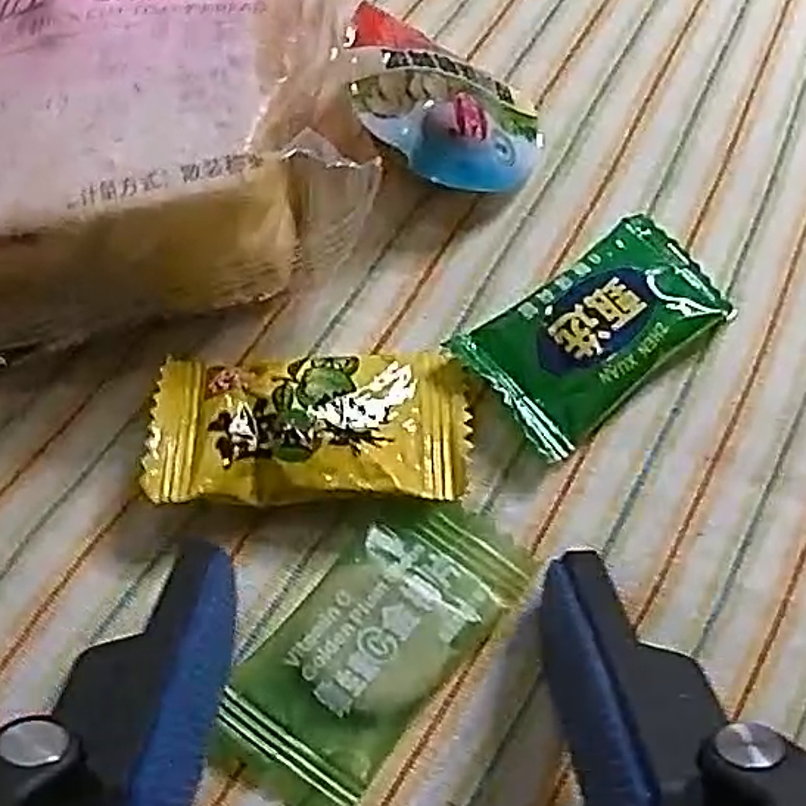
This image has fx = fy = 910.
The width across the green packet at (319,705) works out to 0.8 inches.
